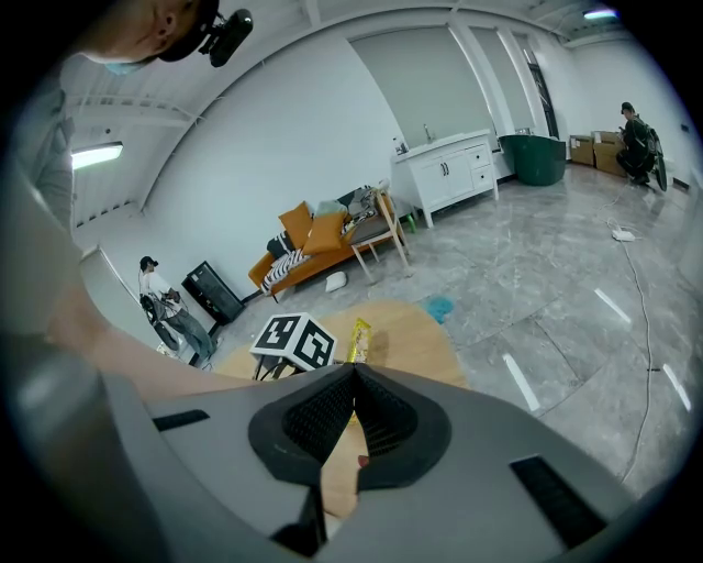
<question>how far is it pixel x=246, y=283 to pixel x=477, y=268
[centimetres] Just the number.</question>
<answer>307.4</answer>
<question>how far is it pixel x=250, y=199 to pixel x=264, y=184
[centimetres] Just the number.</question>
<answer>28.2</answer>
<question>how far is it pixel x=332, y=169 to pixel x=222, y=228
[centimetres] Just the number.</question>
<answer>178.2</answer>
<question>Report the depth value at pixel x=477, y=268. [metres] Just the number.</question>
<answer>0.952</answer>
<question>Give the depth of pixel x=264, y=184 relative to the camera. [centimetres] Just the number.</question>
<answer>173.9</answer>
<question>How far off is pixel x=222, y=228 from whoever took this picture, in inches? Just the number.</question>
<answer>77.9</answer>
